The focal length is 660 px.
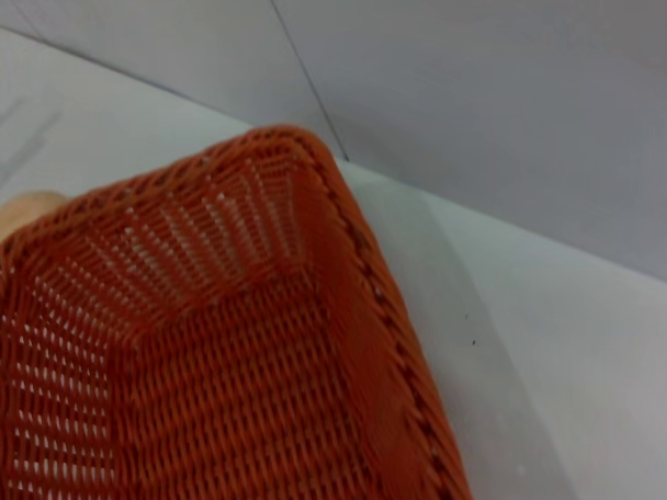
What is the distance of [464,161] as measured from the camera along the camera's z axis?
38.5 centimetres

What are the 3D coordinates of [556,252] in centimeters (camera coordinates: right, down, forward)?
(13.2, 0.2, 39.4)

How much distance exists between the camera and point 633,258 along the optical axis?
1.197 feet

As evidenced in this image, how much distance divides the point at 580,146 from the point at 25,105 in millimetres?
503

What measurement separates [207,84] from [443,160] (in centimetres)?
20.0

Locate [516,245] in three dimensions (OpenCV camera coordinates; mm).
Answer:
(111, -3, 403)

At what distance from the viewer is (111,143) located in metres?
0.547

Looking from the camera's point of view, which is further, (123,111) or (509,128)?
(123,111)

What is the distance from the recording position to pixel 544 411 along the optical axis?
1.148 feet

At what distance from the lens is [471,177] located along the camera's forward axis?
1.298 ft

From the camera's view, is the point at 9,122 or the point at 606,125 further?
the point at 9,122

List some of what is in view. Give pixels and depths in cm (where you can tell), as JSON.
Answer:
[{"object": "orange basket", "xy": [203, 371]}, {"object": "egg yolk pastry", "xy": [21, 212], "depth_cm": 47.7}]

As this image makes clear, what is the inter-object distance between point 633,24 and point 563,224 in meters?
0.152

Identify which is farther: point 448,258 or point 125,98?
point 125,98

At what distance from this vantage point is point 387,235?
0.437 m

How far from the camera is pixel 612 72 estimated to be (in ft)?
0.878

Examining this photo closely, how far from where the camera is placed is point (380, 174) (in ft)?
1.516

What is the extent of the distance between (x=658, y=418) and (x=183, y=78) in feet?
1.293
